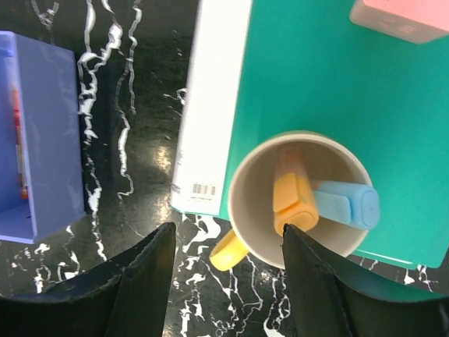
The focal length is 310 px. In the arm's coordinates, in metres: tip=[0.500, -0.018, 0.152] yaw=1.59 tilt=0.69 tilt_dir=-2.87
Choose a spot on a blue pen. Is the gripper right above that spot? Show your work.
Blue pen: at (351, 204)
Where the gripper would land: (240, 210)
Error right in the picture: about 0.060 m
Error up in the picture: about 0.010 m
Picture right, in the arm's axes = (cos(yaw), sin(yaw)) = (cos(1.59), sin(1.59)) = (-0.019, 1.000)
Picture up, in the arm's axes = (-sin(yaw), cos(yaw)) = (-1.000, -0.019)
Move = error right * picture right + error up * picture up = 0.060 * (-0.019, 1.000) + 0.010 * (-1.000, -0.019) = (-0.011, 0.060) m
Target = tip + move = (0.500, -0.018) + (-0.011, 0.060) = (0.489, 0.042) m
Length of the move = sqrt((-0.011)^2 + 0.060^2) = 0.061 m
Lined up (within 0.02 m)? 0.061 >= 0.02, so no
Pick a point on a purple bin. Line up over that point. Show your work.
Purple bin: at (34, 68)
Where the gripper would land: (240, 210)
Error right in the picture: about -0.174 m
Error up in the picture: about 0.097 m
Picture right, in the arm's axes = (cos(yaw), sin(yaw)) = (cos(1.59), sin(1.59)) = (-0.019, 1.000)
Picture up, in the arm's axes = (-sin(yaw), cos(yaw)) = (-1.000, -0.019)
Move = error right * picture right + error up * picture up = -0.174 * (-0.019, 1.000) + 0.097 * (-1.000, -0.019) = (-0.094, -0.176) m
Target = tip + move = (0.500, -0.018) + (-0.094, -0.176) = (0.406, -0.194) m
Length of the move = sqrt((-0.094)^2 + (-0.176)^2) = 0.200 m
Lined up before moving (within 0.02 m)? 0.200 >= 0.02, so no
